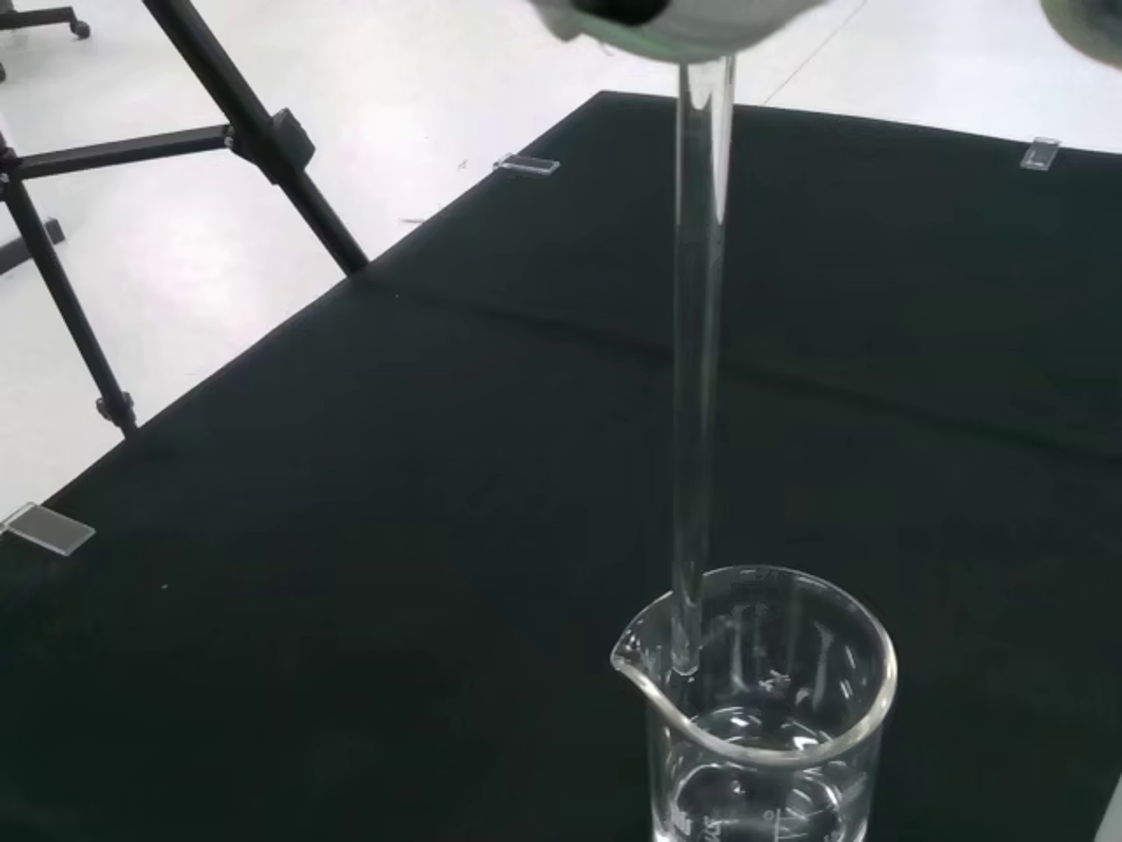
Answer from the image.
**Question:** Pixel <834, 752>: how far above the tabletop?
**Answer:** It's 93 millimetres up.

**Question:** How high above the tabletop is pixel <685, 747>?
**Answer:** Its height is 88 millimetres.

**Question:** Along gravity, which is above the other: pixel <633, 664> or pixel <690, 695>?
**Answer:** Pixel <633, 664> is higher.

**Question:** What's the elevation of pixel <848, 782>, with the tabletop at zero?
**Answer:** It's 69 millimetres up.

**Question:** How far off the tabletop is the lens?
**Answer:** The camera is at 320 millimetres.

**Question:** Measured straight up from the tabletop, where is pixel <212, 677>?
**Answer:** Its height is 0 millimetres.

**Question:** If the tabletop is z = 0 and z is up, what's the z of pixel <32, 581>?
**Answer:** Its height is 0 millimetres.

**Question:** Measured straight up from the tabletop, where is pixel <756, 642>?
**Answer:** It's 73 millimetres up.

